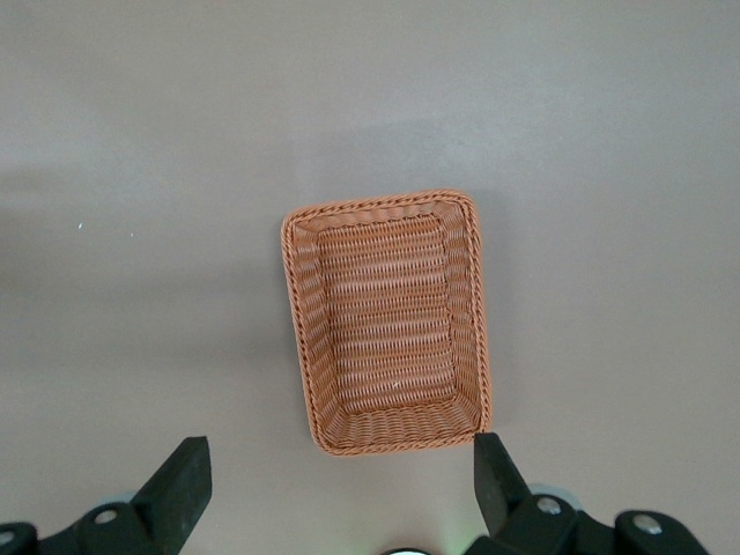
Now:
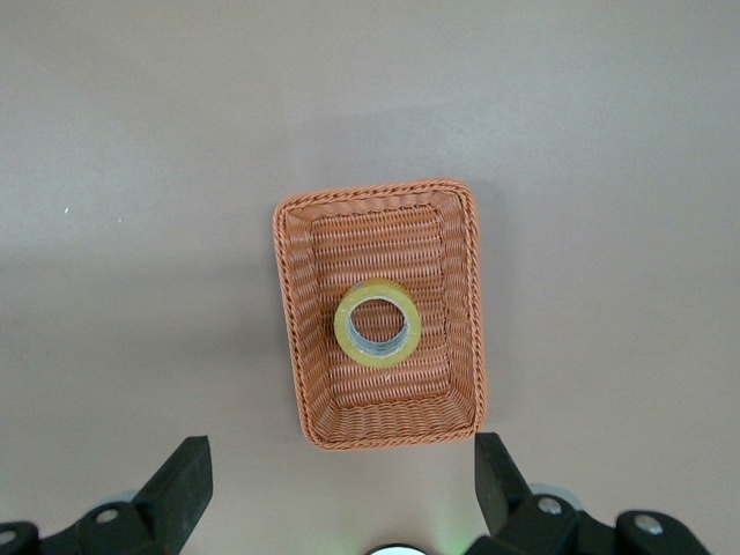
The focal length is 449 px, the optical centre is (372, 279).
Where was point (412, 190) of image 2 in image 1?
[415, 200]
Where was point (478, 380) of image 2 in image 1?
[483, 385]
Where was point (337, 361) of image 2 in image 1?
[344, 368]
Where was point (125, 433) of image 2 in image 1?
[137, 442]
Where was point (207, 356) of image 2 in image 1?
[217, 366]
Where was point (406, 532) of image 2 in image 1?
[415, 537]
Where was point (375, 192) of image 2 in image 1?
[379, 203]
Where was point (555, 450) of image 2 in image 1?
[560, 452]
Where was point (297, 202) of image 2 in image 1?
[304, 215]
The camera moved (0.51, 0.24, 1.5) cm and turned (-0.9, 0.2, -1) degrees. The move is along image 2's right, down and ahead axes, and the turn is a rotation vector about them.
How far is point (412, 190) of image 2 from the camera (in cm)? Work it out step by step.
Match in image 1: (415, 200)
Lens distortion: small
Corrected for the turn = (415, 200) rotated by (0.9, -0.2, 1) degrees = (415, 193)
Parallax in x = 415 - 412 = 3 px, too small to triangulate
Estimated depth ≈ 52.5 cm
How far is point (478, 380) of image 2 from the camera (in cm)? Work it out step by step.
Match in image 1: (483, 385)
Lens distortion: small
Corrected for the turn = (483, 385) rotated by (0.9, -0.2, 1) degrees = (479, 379)
Parallax in x = 479 - 478 = 1 px, too small to triangulate
Estimated depth ≈ 57.3 cm
